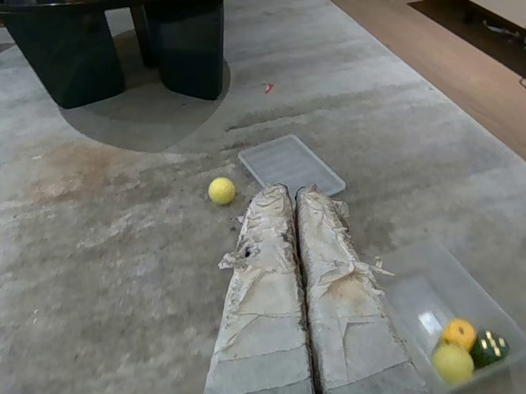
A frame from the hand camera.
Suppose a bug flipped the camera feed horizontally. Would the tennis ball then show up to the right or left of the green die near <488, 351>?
right
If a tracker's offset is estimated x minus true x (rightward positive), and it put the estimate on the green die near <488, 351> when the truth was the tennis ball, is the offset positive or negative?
positive
